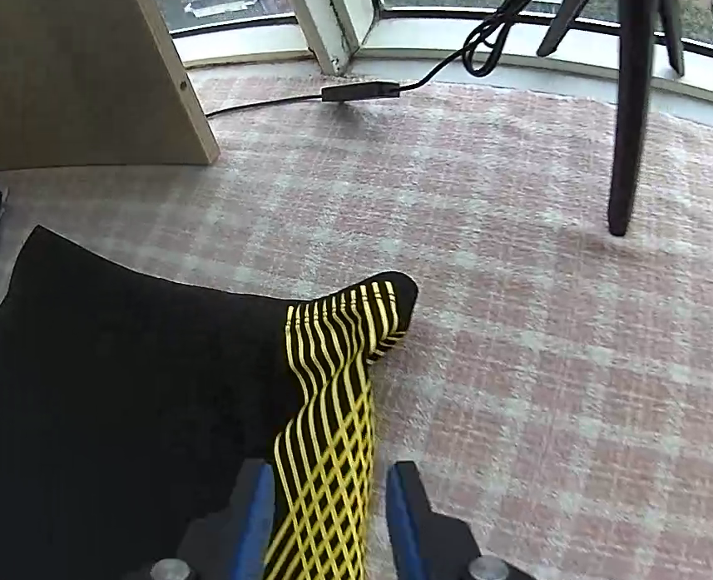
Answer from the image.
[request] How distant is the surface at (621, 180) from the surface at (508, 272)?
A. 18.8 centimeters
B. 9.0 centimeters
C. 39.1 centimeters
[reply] B
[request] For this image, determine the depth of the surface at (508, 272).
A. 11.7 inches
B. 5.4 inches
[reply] A
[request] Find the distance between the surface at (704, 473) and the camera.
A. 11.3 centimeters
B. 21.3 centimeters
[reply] B
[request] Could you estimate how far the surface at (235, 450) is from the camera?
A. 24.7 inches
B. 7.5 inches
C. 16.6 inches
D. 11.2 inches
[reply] D
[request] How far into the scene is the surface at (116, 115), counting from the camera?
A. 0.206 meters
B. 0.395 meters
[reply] B
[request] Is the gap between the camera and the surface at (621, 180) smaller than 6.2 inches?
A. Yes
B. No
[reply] B
